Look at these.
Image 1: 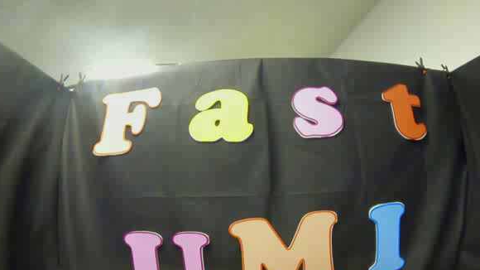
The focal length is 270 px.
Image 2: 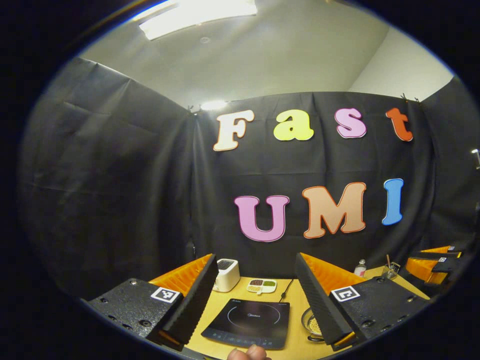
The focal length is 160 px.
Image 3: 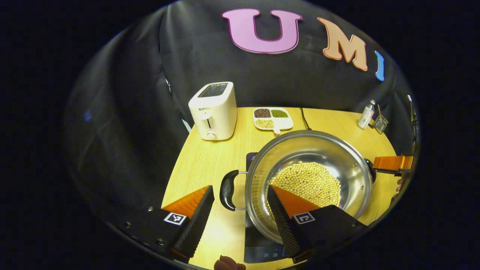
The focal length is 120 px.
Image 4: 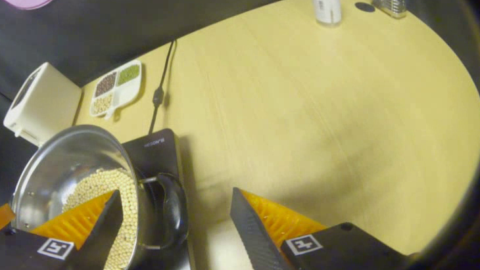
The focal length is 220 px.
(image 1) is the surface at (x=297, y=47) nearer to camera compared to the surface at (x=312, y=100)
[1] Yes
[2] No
[2]
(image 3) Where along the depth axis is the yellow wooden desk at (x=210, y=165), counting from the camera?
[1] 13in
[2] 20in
[1]
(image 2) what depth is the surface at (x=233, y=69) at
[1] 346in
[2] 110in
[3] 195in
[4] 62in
[4]
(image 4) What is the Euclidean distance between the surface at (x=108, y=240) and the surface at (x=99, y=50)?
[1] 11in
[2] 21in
[2]
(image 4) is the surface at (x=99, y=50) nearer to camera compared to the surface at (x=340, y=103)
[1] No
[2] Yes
[1]
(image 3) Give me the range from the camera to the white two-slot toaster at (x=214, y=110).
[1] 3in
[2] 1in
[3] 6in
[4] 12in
[4]
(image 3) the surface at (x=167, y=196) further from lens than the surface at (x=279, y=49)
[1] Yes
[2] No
[2]
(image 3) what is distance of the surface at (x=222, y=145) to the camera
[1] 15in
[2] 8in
[1]
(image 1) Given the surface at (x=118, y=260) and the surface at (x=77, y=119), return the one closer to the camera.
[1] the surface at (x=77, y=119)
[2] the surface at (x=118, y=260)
[2]
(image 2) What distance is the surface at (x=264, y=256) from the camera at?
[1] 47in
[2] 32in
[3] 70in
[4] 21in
[2]
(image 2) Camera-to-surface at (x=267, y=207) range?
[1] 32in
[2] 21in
[1]
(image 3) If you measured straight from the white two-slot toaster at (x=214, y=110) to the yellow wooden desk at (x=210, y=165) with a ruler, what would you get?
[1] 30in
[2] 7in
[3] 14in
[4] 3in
[2]
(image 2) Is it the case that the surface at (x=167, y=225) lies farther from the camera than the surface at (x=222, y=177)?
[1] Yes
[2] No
[2]
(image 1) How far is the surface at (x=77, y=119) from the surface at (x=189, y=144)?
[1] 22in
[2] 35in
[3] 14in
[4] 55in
[1]
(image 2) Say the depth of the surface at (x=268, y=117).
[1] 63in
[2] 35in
[2]
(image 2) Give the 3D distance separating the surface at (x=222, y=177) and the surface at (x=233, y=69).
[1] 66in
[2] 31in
[1]
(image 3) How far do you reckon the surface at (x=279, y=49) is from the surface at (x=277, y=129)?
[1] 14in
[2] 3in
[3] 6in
[1]
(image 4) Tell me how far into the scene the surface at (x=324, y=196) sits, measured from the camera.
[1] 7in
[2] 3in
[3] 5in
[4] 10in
[4]
